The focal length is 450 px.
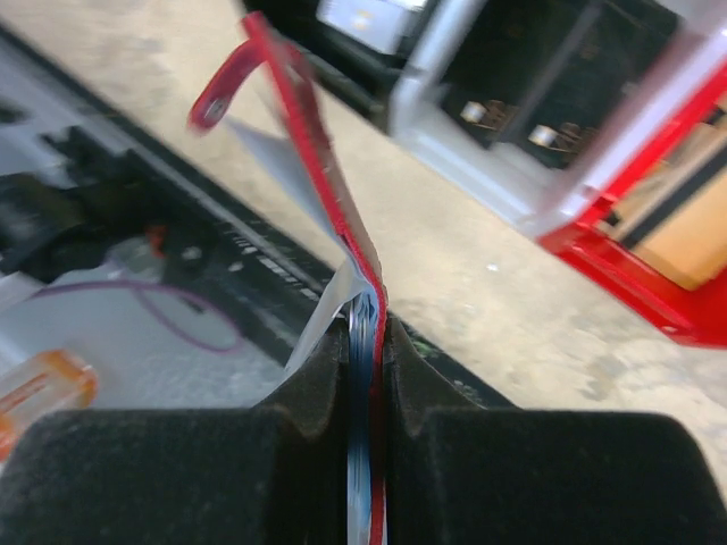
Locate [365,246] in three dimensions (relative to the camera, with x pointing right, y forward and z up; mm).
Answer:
(-2, 117, 8)

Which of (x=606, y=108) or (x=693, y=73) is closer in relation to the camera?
(x=693, y=73)

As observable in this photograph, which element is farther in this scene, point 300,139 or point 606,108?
point 606,108

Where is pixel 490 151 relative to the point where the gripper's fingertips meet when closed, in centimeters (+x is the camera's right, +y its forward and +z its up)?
(8.0, 14.5, 10.0)

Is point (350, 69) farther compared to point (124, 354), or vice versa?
point (124, 354)

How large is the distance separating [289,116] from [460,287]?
0.938 feet

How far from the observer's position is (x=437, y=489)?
0.108 ft

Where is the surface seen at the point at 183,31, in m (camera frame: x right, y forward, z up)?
(-0.158, 0.371, 0.208)

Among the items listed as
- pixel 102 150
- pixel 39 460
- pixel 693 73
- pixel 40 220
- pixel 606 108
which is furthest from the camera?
pixel 102 150

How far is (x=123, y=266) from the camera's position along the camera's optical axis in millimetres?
535

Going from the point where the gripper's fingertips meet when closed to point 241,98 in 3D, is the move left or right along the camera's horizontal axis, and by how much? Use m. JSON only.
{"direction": "left", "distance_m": 0.109}

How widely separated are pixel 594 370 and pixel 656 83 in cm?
22.3

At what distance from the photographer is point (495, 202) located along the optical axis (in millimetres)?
292

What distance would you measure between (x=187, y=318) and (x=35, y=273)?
185 mm

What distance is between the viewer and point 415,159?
0.34 metres

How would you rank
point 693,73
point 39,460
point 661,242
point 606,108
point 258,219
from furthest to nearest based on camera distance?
point 258,219 > point 661,242 > point 606,108 > point 693,73 > point 39,460

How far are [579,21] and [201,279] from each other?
1.361 feet

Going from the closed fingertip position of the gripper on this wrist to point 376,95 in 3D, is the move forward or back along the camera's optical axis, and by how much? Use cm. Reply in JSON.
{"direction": "forward", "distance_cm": 13.7}

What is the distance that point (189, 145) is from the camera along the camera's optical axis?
42.3 cm

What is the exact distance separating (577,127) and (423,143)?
0.311 feet

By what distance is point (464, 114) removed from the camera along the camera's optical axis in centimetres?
29.3

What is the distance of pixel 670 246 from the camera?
0.935ft

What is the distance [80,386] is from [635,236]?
739 mm

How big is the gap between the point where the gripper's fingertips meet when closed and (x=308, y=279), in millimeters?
295

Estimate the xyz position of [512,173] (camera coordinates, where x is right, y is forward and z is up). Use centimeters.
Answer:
(9.4, 29.5, 7.0)

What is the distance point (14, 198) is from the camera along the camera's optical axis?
1.161ft

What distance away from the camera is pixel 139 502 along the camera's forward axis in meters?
0.03
